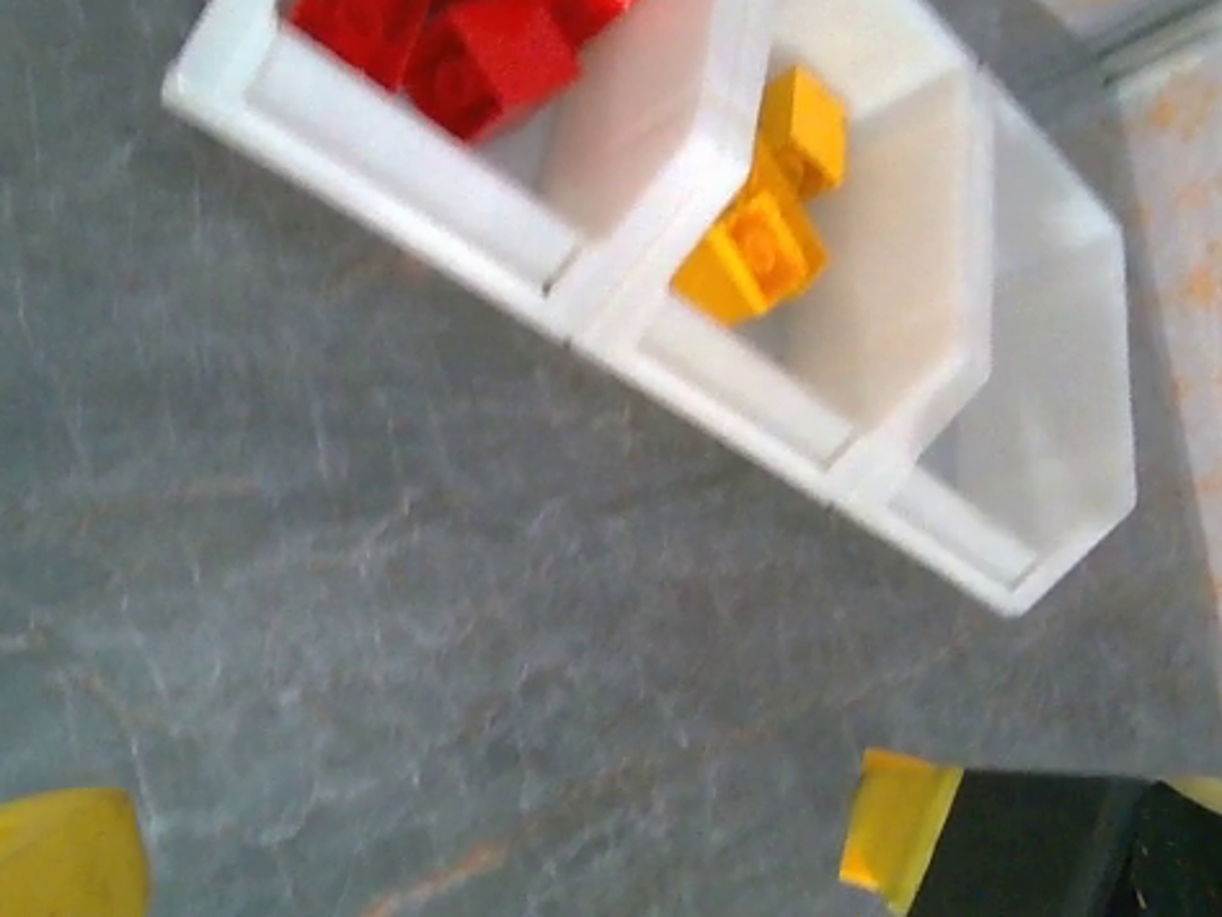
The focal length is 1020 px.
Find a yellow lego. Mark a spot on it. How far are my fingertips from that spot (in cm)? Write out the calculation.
Where the fingertips would meet: at (633, 835), depth ~ 9.4 cm
Yellow lego: at (802, 114), depth ~ 38.7 cm
Ahead = object depth - fingertip depth = 38.7 - 9.4 = 29.3 cm
Right of the fingertips ~ 6.8 cm
Down from the fingertips ~ -16.6 cm
Total distance = sqrt(ahead**2 + right**2 + down**2) = sqrt(29.3**2 + 6.8**2 + (-16.6)**2) = 34.4 cm
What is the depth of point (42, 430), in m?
0.219
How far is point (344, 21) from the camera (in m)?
0.268
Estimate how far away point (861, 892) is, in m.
0.359
